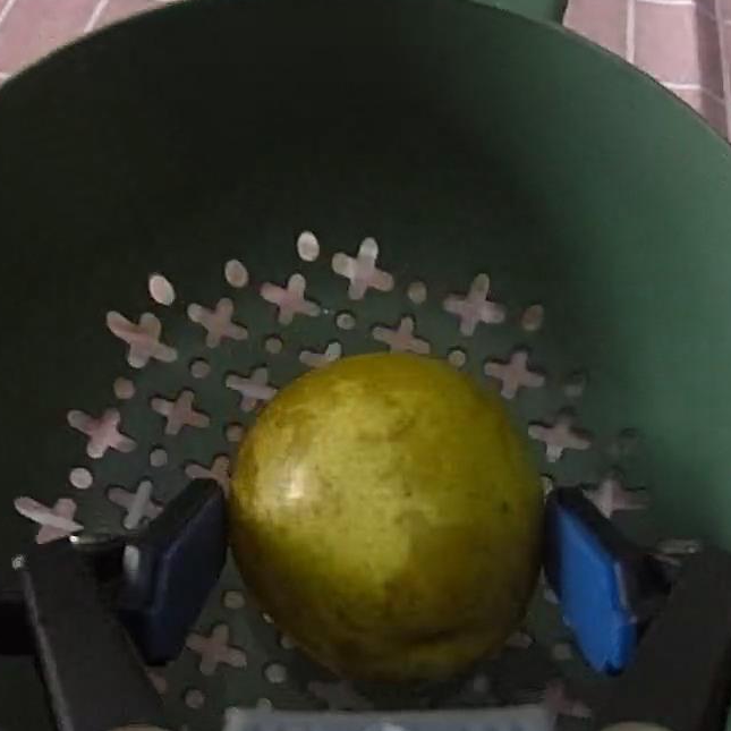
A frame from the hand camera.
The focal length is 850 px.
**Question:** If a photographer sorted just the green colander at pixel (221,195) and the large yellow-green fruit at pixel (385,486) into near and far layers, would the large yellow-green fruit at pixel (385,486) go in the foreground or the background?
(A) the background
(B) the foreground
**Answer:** B

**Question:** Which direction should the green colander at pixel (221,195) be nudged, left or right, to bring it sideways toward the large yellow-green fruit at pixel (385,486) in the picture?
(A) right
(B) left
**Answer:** A

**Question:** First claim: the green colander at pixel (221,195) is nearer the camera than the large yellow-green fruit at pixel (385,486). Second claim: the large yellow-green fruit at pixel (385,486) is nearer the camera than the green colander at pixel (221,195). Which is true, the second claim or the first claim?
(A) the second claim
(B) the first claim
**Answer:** A

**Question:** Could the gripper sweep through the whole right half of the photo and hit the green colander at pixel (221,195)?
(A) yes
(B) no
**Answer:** B

